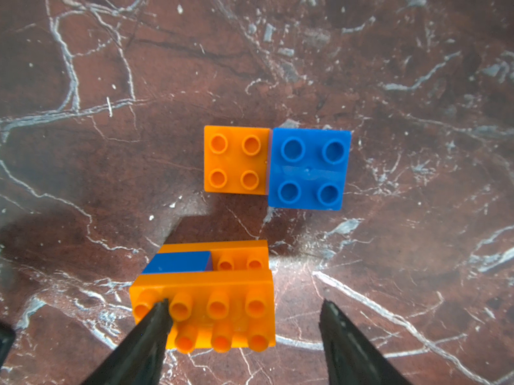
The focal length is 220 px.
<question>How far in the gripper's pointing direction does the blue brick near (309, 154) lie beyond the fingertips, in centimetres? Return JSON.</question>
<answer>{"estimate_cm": 2.3}</answer>
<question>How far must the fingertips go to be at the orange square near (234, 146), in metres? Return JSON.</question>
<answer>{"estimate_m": 0.072}</answer>
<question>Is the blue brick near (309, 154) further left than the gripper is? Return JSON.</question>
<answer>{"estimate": false}</answer>
